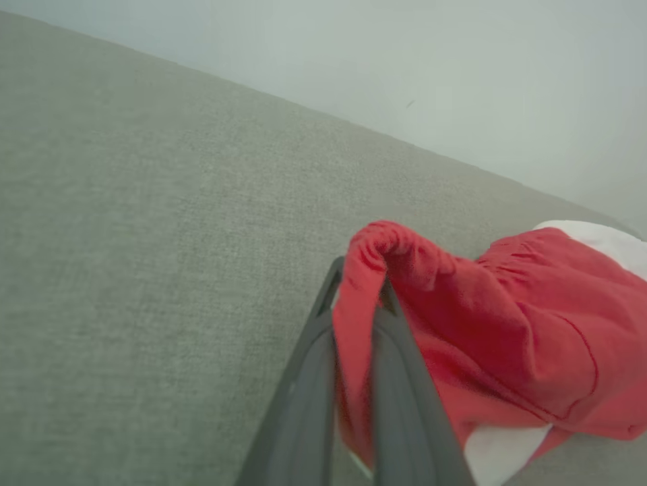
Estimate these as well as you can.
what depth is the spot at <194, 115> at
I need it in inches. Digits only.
10
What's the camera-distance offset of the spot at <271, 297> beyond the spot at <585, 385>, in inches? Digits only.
2
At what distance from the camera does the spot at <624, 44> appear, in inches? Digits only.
18
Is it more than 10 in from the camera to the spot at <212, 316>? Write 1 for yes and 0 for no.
0
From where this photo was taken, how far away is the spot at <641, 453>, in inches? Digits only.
7
